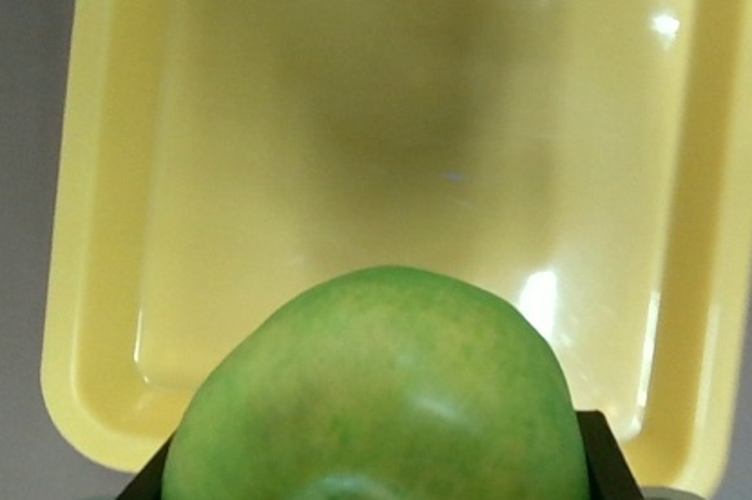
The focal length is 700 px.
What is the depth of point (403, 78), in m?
0.288
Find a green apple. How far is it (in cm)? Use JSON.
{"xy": [377, 455], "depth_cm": 11.0}
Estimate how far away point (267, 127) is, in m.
0.290
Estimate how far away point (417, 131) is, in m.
0.288
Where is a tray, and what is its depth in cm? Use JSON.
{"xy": [486, 67], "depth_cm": 28.6}
